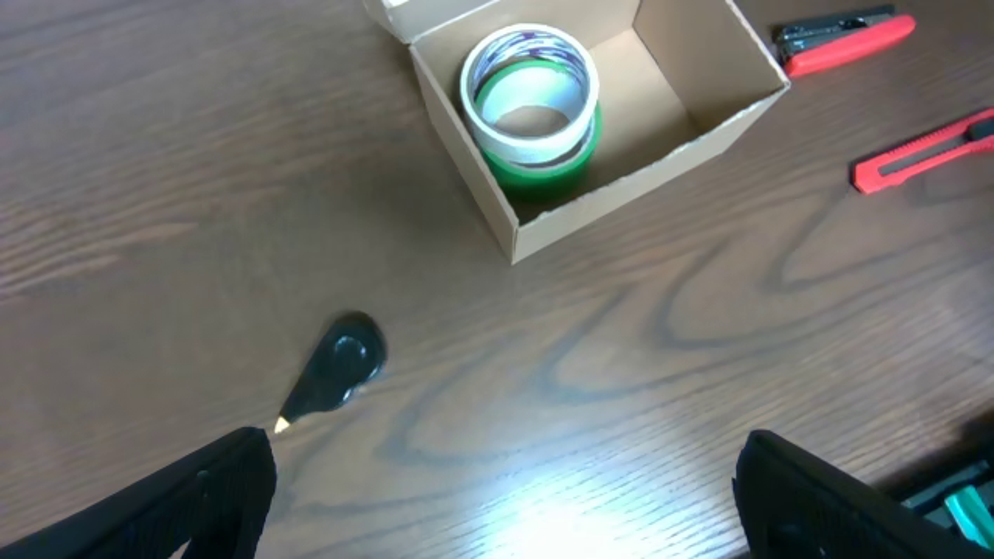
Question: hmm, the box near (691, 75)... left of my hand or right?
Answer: Right

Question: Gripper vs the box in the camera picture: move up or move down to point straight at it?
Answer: Up

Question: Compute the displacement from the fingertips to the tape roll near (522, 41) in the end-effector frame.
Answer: 0.015 m to the right; 0.068 m up; 0.300 m forward

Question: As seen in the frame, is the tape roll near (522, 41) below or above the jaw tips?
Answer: Above

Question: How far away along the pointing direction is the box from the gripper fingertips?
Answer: Approximately 0.336 m

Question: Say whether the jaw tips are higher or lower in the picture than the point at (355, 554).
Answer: Higher

